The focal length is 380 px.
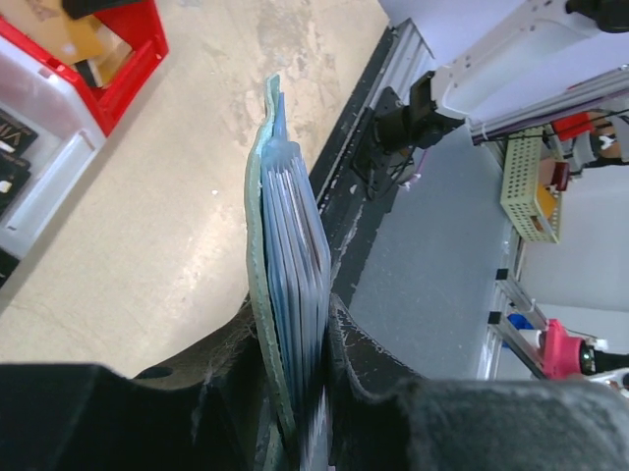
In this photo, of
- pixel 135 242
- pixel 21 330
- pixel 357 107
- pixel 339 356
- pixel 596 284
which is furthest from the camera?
pixel 596 284

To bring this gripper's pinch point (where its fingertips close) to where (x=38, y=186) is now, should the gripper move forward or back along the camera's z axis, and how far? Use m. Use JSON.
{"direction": "forward", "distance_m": 0.138}

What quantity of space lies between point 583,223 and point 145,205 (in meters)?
3.169

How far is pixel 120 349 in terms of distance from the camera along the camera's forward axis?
35.0cm

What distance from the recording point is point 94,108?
1.005 feet

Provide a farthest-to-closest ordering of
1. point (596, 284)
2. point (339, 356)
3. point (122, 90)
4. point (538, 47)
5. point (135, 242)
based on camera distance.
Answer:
point (596, 284), point (538, 47), point (135, 242), point (122, 90), point (339, 356)

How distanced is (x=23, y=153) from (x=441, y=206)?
0.663 metres

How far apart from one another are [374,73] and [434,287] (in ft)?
1.318

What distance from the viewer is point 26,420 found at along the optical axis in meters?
0.030

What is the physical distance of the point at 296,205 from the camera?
109mm

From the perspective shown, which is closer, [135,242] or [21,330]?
[21,330]

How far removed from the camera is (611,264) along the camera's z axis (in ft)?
8.127

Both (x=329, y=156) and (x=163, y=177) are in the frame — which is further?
(x=329, y=156)

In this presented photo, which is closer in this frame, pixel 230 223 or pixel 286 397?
pixel 286 397

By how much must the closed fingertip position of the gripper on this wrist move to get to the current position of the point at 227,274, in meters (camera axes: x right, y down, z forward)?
(-0.096, 0.015, 0.286)

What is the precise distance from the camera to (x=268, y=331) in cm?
9.5

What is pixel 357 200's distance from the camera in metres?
0.589

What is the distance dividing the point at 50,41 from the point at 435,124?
44.9 cm

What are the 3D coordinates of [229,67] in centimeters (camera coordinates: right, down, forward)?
(-11.1, -21.1, 46.7)

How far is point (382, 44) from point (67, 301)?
654 millimetres

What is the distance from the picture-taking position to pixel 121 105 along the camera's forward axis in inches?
13.48

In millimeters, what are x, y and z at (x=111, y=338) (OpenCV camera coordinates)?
(-190, 91, 346)

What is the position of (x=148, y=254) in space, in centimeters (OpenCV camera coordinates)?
(-16.9, 1.6, 37.7)

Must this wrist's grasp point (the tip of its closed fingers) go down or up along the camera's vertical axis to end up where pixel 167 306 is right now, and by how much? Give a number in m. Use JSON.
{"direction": "down", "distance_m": 0.043}

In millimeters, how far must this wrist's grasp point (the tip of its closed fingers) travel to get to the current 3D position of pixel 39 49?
272

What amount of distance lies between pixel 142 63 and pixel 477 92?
38.2 centimetres

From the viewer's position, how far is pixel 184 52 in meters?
0.429
